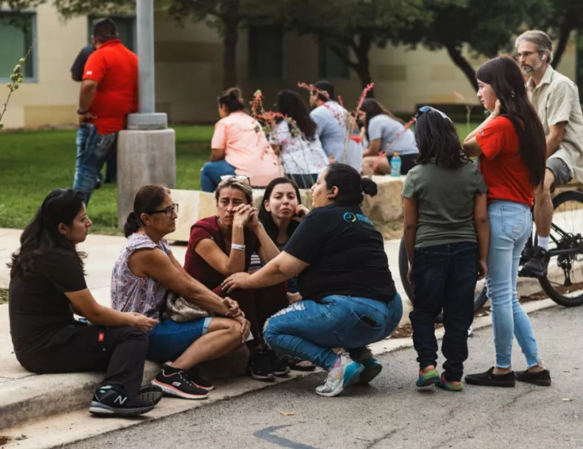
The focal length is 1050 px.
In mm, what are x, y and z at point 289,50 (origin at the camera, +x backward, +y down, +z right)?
(-32375, -5363, -68)

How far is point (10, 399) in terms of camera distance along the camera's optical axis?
483 centimetres

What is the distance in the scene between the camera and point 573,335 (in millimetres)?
7039

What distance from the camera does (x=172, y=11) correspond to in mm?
21391

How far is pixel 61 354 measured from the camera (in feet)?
16.9

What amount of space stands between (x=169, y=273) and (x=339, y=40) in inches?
1052

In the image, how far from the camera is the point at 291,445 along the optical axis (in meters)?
4.66

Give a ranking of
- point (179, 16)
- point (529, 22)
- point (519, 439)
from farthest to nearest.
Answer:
1. point (529, 22)
2. point (179, 16)
3. point (519, 439)

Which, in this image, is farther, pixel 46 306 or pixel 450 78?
pixel 450 78

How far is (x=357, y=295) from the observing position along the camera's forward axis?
5.50 metres

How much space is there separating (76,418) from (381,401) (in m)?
1.55

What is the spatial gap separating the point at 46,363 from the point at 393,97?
30318 mm

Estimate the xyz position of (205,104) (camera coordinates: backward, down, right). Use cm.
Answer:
(-3045, -346, -249)

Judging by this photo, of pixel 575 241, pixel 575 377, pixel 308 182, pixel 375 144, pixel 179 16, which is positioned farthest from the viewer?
pixel 179 16

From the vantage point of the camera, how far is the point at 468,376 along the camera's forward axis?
5.81 m

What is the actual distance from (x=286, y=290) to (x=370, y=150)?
5924 mm

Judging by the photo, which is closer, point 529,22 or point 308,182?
point 308,182

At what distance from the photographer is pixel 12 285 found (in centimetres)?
514

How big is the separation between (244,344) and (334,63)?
28.9 meters

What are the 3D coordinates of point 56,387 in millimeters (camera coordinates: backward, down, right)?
(-5051, 782, -1132)

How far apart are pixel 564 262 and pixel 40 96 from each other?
2066 cm

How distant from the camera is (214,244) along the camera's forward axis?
5840 mm

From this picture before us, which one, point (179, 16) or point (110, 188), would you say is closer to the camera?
point (110, 188)
